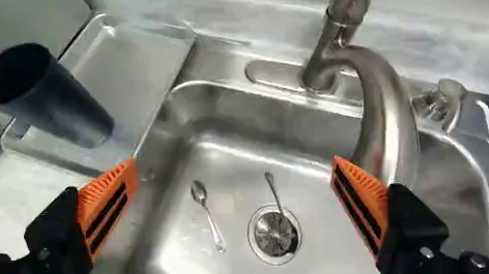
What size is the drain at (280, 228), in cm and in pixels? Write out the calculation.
Real size ≈ 11.2 cm
Endpoints: (256, 253), (294, 215)
Apparent size = √((294 − 256)² + (253 − 215)²) = 54 px
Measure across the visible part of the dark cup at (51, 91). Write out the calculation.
Real size ≈ 8.2 cm
Endpoints: (35, 126), (62, 68)
Apparent size = √((62 − 35)² + (126 − 68)²) = 64 px
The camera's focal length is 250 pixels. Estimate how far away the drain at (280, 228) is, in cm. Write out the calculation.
Depth = focal length × real size / apparent size = 250 × 11.2 / 54 = 51.9 cm
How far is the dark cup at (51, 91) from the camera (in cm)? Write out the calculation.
Depth = focal length × real size / apparent size = 250 × 8.2 / 64 = 32.0 cm
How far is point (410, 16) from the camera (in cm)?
40.4
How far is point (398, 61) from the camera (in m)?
0.456
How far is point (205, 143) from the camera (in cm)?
60.8
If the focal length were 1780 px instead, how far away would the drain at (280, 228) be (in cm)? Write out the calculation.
Depth = focal length × real size / apparent size = 1780 × 11.2 / 54 = 369.2 cm
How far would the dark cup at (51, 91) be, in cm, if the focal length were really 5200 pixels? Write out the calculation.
Depth = focal length × real size / apparent size = 5200 × 8.2 / 64 = 666.2 cm
